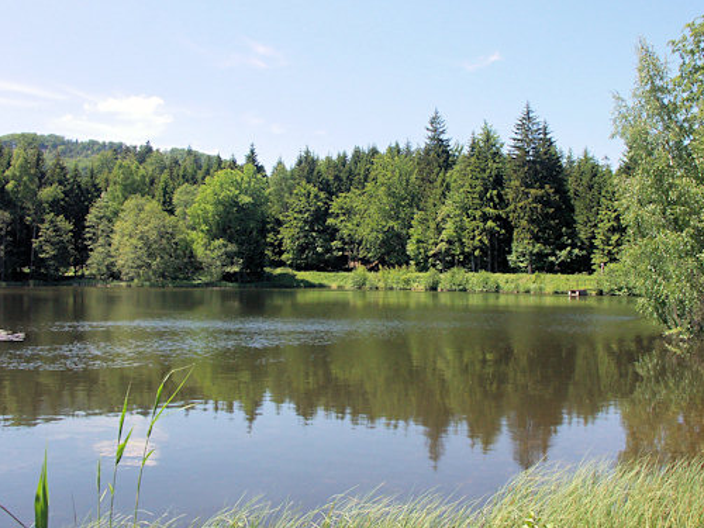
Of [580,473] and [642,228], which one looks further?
[642,228]

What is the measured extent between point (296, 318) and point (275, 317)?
1502 mm

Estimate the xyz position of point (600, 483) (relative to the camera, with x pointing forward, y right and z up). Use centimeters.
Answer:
(671, 274, -242)

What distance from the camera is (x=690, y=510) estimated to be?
5699 mm

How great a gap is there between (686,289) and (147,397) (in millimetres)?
15514

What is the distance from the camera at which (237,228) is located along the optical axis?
78090mm

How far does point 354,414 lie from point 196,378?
5914mm

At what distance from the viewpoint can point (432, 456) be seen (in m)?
10.1

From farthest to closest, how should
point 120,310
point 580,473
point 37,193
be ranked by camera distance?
point 37,193
point 120,310
point 580,473

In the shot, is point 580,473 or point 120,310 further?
point 120,310

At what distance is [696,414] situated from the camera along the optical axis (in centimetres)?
1261

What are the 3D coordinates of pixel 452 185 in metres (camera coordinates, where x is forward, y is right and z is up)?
(71.46, 11.76, 9.20)

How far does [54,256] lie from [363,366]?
217ft

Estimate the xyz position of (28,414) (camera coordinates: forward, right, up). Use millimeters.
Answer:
(12991, -6641, -3099)

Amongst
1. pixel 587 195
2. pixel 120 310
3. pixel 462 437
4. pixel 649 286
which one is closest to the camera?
pixel 462 437

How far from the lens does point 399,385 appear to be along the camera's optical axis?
1632cm

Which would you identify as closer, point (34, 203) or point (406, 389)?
point (406, 389)

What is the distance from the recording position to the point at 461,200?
225 feet

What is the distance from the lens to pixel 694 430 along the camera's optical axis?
37.5ft

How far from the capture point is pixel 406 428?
39.4 ft

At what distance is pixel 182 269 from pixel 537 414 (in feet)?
222

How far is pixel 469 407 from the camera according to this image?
13746 millimetres

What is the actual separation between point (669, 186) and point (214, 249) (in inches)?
2399
